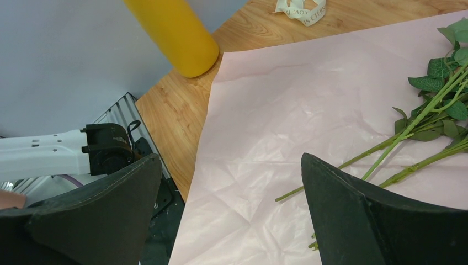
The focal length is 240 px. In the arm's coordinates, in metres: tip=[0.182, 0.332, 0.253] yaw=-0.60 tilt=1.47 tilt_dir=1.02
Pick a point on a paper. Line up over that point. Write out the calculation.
Paper: at (304, 96)
Where the gripper would land: (299, 229)
Error right in the picture ≈ 0.045 m
Error up in the picture ≈ 0.221 m
Picture right, in the arm's axes = (cos(yaw), sin(yaw)) = (cos(-0.60), sin(-0.60)) = (0.825, -0.565)
Picture up, in the arm's axes = (-sin(yaw), cos(yaw)) = (0.565, 0.825)
Move = error right × picture right + error up × picture up = 0.045 × (0.825, -0.565) + 0.221 × (0.565, 0.825) = (0.162, 0.157) m
New position = tip + move = (0.182, 0.332) + (0.162, 0.157) = (0.344, 0.489) m
Length of the move = √(0.162² + 0.157²) = 0.226 m
Lined up already (within 0.02 m)? 0.226 ≥ 0.02, so no
